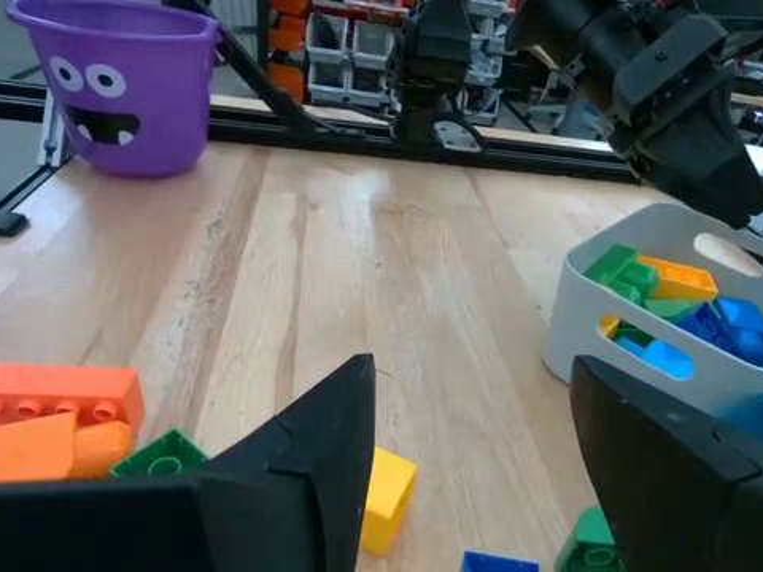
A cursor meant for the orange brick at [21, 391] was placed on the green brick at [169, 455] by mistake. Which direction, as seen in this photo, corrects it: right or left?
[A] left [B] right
[A]
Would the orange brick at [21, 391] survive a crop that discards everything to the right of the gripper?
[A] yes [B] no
[A]
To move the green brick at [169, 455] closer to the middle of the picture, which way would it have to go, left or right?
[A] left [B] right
[B]
